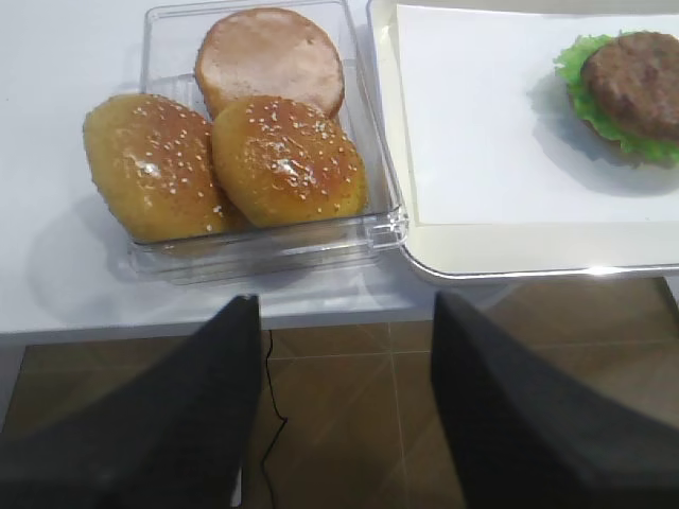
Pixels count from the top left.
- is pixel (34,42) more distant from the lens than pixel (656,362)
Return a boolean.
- false
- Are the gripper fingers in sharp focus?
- No, they're blurry.
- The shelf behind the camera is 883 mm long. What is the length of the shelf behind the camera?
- 883 mm
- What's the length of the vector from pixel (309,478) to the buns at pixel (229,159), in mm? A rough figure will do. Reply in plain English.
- Straight-line distance, pixel (309,478) to the buns at pixel (229,159): 838 mm.
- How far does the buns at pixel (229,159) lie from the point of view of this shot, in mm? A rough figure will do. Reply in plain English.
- From the lens, the buns at pixel (229,159) is about 252 mm away.
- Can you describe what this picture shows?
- A robot gripper is above a white table holding a clear container of burger buns and a metal-edged tray with a patty on lettuce.
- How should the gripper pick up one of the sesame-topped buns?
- Grip it gently by its sides so it doesn't get squashed.
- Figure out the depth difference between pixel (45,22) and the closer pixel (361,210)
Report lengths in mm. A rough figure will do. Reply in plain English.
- Taking pixel (361,210) as the reference, pixel (45,22) is farther away by 143 mm.
